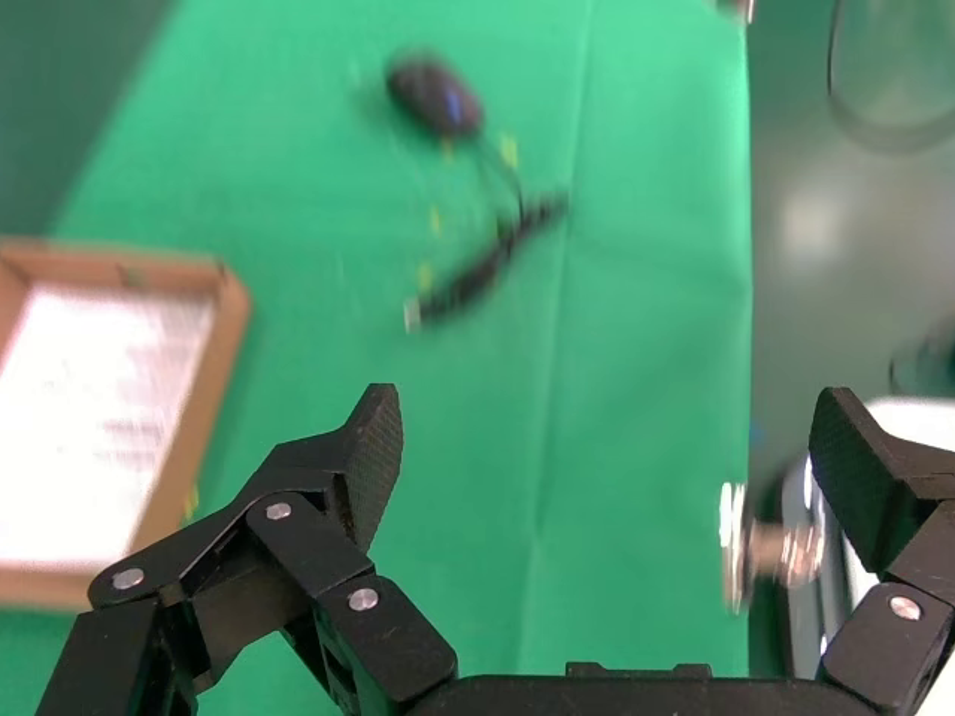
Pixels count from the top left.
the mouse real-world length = 9.3 centimetres
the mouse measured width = 5.8 centimetres
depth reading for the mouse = 58.1 centimetres
